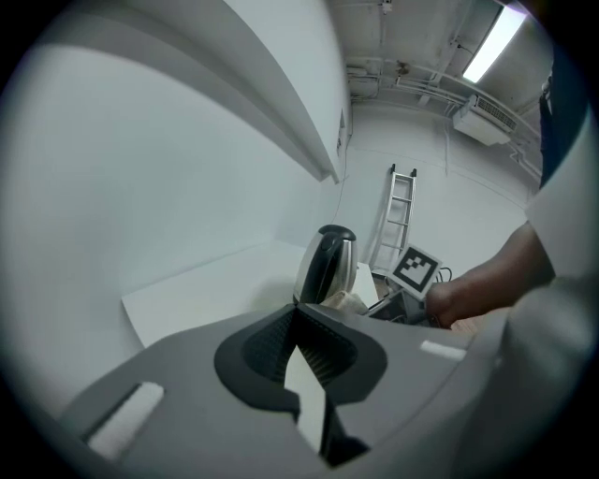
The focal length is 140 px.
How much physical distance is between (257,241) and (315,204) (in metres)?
1.065

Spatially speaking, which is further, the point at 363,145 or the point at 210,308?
the point at 363,145

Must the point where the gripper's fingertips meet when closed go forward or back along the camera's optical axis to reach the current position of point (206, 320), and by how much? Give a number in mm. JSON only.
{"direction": "forward", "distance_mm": 136}

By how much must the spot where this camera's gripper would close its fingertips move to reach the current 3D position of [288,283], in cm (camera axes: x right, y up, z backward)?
(-3.8, -9.6, -34.9)

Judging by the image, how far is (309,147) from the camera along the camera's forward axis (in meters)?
0.965

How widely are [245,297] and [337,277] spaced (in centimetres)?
24.2

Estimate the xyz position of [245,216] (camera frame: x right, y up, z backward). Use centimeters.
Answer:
(-23.3, 9.9, -60.5)

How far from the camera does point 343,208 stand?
7.008 feet

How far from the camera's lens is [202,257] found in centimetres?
44.1

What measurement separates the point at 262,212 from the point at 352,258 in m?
0.545

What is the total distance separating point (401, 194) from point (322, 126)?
1858 mm

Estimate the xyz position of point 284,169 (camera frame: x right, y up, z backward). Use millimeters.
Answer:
(-82, 412, -792)

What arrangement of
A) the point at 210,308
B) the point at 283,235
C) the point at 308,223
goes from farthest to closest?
the point at 308,223 > the point at 283,235 > the point at 210,308

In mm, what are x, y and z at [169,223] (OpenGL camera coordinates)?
(-350, 42, -308)

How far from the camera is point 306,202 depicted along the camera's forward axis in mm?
1313

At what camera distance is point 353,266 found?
308mm

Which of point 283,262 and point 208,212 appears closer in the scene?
point 208,212

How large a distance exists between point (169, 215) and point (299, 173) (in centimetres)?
90.3

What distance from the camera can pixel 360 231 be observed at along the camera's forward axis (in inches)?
84.04

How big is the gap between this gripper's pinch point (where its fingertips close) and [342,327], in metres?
0.044

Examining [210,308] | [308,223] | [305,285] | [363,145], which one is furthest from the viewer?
[363,145]

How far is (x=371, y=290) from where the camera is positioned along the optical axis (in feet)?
1.595

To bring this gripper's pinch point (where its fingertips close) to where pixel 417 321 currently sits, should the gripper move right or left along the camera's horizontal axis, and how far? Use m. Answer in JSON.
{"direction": "right", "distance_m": 0.164}

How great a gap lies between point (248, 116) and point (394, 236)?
241.2 centimetres

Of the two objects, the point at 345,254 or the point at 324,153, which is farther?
the point at 324,153

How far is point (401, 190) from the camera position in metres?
1.866

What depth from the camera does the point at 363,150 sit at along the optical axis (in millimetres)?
1904
